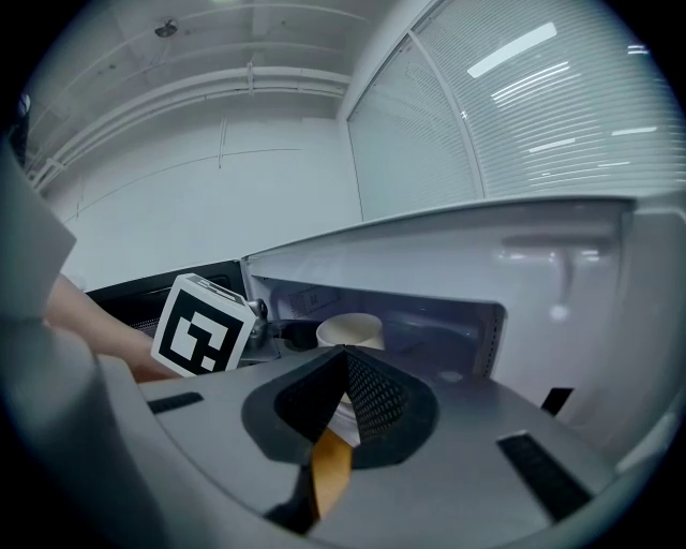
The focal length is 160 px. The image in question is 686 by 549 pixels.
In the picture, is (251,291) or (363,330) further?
(251,291)

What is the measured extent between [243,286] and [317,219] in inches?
61.42

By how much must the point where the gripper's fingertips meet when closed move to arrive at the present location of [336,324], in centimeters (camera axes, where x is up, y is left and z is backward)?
(-2.1, 0.5, -11.1)

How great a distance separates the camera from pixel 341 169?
172.0 cm

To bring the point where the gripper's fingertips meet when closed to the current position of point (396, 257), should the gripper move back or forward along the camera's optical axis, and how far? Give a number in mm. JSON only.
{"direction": "back", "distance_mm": 41}

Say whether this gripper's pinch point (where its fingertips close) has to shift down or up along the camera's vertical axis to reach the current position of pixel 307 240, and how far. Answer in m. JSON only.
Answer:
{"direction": "up", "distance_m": 0.073}

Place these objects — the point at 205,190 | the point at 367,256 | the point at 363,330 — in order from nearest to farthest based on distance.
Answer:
the point at 367,256
the point at 363,330
the point at 205,190

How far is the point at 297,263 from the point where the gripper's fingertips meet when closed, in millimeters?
68

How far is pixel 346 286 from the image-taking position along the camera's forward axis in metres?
0.092

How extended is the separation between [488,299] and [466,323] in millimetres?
323

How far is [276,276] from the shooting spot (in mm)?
161

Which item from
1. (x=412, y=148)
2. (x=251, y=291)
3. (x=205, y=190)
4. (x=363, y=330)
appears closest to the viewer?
(x=363, y=330)

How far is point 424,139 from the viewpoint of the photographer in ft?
2.391

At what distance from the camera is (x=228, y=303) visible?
0.323 ft

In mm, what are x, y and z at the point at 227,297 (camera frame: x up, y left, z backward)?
(-22, 96, -116)

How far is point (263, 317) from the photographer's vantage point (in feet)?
0.528

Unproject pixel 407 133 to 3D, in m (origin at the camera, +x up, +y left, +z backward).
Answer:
(0.892, -0.408, -0.821)

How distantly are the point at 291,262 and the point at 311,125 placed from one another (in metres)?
2.322

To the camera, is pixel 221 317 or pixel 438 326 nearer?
pixel 221 317

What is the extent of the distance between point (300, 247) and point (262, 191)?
179.7 cm

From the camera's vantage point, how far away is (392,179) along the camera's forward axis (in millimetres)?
1084

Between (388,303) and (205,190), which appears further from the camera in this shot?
(205,190)

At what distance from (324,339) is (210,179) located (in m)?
2.054

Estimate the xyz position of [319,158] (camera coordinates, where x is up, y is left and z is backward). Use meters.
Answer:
(1.312, 0.287, -1.643)

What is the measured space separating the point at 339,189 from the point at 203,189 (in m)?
1.494

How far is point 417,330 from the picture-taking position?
0.332 meters

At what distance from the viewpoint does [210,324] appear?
0.090 metres
